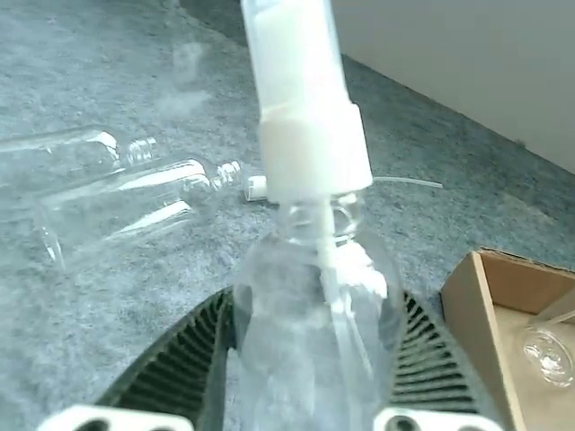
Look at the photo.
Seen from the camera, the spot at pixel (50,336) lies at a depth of 0.185m.
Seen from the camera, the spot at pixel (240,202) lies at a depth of 0.269m.
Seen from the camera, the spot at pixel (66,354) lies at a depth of 0.182m.
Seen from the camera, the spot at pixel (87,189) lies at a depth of 0.246m.
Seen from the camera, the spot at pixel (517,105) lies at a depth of 0.398m.
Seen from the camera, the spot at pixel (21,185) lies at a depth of 0.237m.
